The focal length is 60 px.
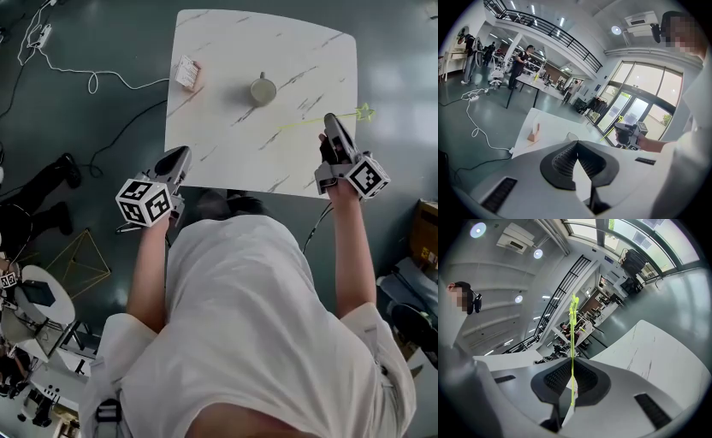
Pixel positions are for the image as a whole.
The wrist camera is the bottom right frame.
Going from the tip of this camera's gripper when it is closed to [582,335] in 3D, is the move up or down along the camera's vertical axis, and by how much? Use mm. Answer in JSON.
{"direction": "down", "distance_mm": 209}

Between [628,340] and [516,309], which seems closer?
[628,340]

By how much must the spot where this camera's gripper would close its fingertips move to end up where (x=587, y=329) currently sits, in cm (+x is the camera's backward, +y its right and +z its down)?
(-189.7, 42.5, 2.8)

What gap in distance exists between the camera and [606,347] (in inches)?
59.30

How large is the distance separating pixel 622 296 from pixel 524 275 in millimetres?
6927

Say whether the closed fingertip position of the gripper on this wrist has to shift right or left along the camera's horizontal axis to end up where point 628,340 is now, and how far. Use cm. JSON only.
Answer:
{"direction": "right", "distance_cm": 39.8}

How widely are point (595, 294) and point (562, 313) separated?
441.1 centimetres

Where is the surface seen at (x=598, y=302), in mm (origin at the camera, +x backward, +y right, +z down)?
(-6603, 2632, -2678)

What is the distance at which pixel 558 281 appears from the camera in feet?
13.045

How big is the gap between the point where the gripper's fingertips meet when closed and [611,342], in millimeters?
2106

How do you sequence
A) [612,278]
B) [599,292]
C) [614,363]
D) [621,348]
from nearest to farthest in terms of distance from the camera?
[614,363] < [621,348] < [612,278] < [599,292]

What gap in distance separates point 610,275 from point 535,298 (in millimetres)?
6013

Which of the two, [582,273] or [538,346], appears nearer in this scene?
[582,273]

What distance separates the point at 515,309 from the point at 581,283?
5.926 metres

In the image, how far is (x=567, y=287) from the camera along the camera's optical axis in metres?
3.841

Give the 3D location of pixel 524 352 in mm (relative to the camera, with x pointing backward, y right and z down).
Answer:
(-3077, -2920, 1502)

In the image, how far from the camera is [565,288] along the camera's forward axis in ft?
13.031

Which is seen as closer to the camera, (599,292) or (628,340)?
(628,340)

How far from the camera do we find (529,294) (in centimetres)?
471.8

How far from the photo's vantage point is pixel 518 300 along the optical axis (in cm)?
324.5

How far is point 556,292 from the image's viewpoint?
4.135 m

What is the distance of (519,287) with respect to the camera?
11.827ft

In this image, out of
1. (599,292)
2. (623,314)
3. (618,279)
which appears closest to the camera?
(623,314)

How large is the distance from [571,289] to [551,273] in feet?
7.599

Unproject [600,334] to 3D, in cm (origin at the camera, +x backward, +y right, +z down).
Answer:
(-300.0, 127.0, 35.4)

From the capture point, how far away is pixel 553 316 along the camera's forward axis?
14.805 feet

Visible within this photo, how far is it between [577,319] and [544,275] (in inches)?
167.37
